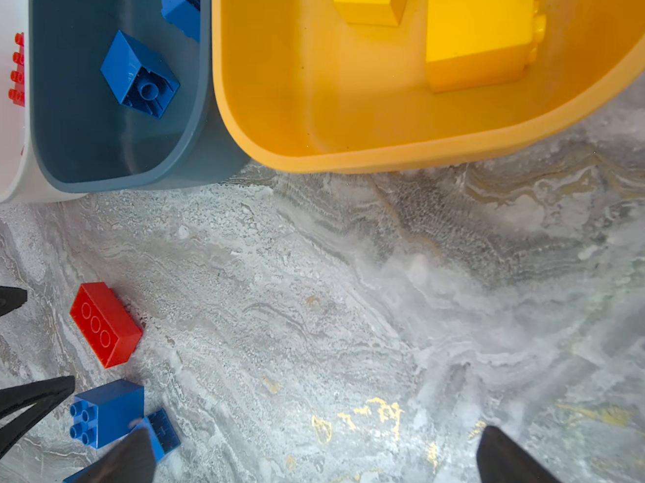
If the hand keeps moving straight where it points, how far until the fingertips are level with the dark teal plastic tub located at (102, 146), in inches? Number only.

8.3

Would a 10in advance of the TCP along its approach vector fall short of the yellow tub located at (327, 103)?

no

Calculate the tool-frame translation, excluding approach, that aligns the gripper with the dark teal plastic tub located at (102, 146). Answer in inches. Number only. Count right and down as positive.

[-6.5, -1.7]

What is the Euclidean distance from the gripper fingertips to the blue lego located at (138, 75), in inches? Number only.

9.5

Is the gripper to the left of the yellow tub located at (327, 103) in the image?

yes

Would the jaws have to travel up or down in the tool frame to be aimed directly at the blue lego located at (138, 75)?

up

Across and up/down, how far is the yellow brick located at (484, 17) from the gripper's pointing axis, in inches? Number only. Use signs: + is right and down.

[2.7, -4.3]

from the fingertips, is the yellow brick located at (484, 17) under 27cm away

yes

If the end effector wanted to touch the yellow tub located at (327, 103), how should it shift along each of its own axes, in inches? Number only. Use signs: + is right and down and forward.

[0.4, -3.0, 5.9]

